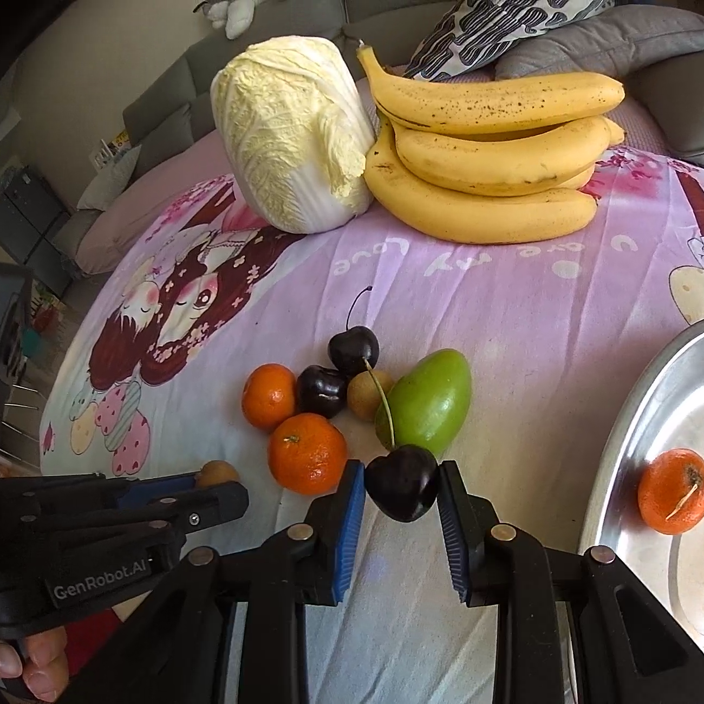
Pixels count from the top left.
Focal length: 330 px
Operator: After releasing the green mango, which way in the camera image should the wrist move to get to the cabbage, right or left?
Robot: left
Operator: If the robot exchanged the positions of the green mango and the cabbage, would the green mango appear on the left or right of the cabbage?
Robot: left
